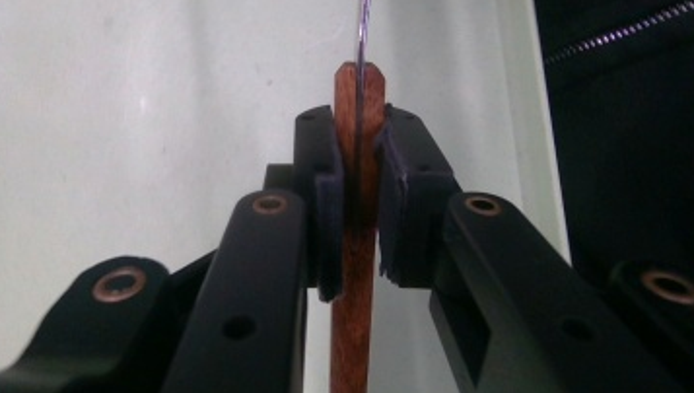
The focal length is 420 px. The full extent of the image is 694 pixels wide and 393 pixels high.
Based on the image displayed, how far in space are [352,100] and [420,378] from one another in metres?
0.11

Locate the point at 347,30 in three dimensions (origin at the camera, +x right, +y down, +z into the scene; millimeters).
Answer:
(0, -71, 177)

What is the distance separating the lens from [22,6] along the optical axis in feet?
0.54

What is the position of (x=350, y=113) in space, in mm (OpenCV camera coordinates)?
(1, -20, 100)

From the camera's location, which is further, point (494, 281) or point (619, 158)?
point (619, 158)

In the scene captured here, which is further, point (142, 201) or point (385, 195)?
point (142, 201)

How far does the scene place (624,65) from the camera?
6.96 inches

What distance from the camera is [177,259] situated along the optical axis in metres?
0.16

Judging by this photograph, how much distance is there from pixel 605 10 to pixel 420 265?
0.16 m

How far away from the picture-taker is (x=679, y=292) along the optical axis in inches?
2.66

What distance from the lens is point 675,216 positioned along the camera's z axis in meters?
0.18

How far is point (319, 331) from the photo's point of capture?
0.528ft

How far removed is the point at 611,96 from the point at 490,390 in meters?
0.16

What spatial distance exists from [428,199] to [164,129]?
125mm

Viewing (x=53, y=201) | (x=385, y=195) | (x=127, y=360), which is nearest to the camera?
(x=127, y=360)

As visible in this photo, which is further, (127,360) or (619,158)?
(619,158)

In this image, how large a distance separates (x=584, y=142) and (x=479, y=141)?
0.05m

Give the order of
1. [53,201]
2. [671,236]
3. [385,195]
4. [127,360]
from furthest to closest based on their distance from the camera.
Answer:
[671,236], [53,201], [385,195], [127,360]

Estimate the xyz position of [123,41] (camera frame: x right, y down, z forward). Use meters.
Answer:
(-0.093, -0.064, 0.168)

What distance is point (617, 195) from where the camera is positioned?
0.625ft

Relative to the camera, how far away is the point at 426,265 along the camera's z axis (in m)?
0.09

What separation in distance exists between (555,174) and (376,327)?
91 millimetres

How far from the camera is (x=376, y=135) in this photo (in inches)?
4.01
